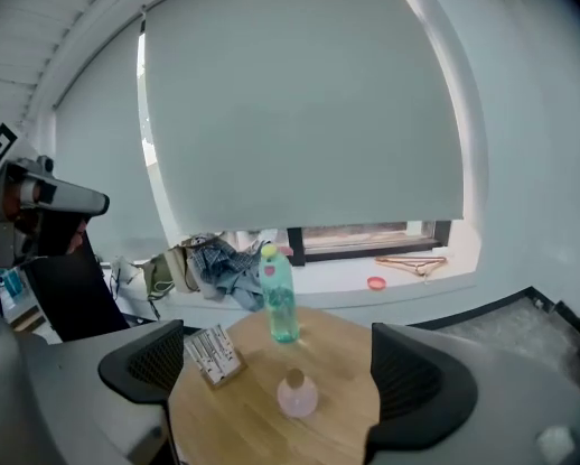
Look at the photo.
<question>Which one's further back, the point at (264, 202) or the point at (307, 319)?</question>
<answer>Looks like the point at (264, 202).</answer>
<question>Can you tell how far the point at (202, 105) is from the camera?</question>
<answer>Roughly 71.5 cm from the viewpoint.</answer>
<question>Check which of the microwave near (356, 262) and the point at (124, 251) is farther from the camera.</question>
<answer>I don't see a microwave.</answer>
